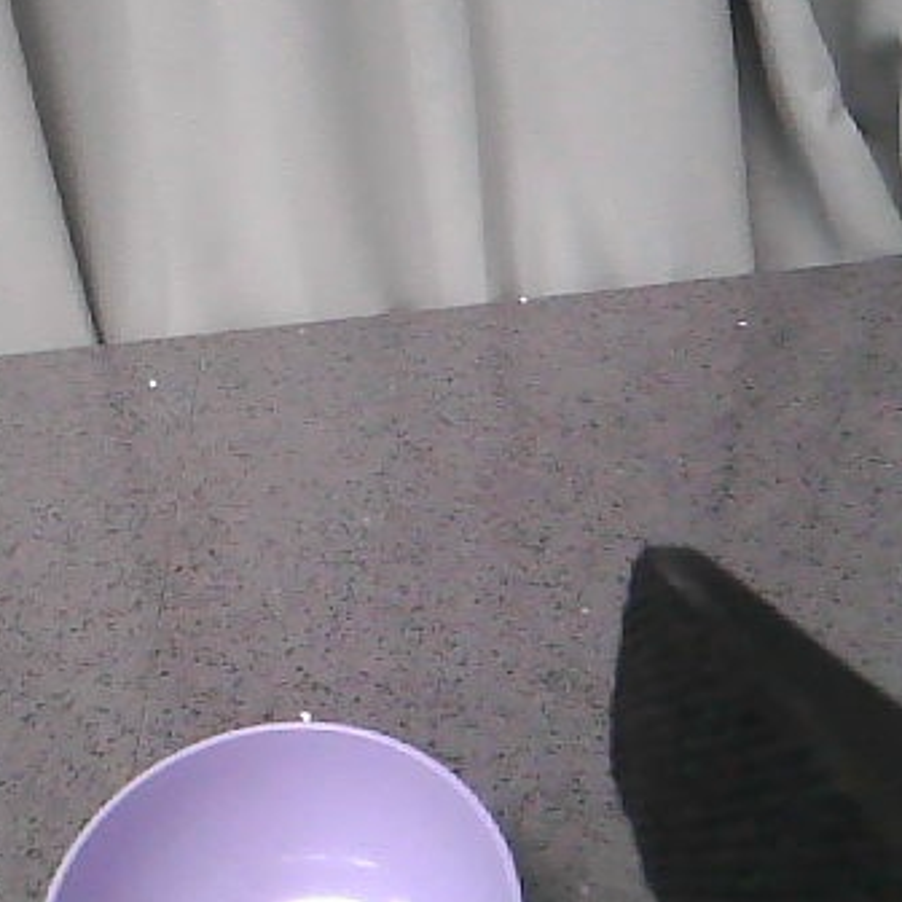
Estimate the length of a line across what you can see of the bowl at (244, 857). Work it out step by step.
Physical size ≈ 12.8 cm
Endpoints: (65, 857), (511, 857)
Size in the image = 511 - 65 = 446 px
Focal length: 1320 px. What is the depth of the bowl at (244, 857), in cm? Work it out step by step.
Distance from the camera = focal length · physical size / size in the image = 1320 · 12.8 / 446 = 37.9 cm
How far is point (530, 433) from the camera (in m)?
0.618
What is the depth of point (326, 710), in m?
0.498
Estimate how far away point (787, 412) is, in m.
0.602
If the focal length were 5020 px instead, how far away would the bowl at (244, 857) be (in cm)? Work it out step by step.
Distance from the camera = focal length · physical size / size in the image = 5020 · 12.8 / 446 = 144.1 cm
